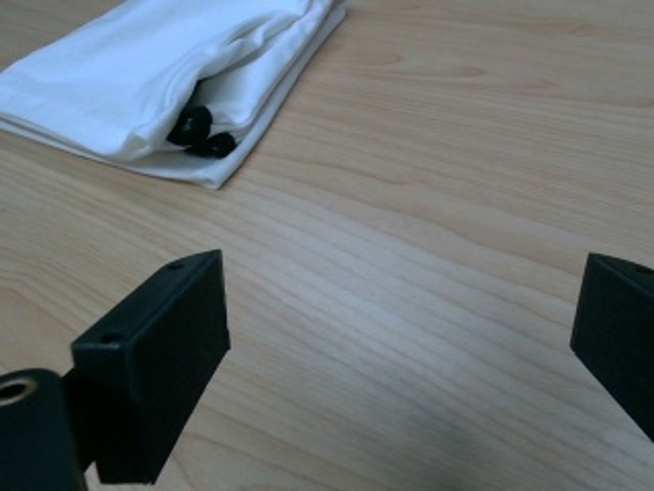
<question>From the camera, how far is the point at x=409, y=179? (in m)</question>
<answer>0.193</answer>
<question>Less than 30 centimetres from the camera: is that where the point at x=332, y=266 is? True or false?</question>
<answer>True</answer>
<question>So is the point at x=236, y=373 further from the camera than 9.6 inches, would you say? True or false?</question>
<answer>False</answer>
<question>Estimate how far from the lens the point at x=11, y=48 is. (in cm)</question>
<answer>36.1</answer>
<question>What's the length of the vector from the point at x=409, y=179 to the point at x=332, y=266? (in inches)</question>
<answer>2.2</answer>
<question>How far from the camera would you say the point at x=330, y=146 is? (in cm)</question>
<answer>21.7</answer>
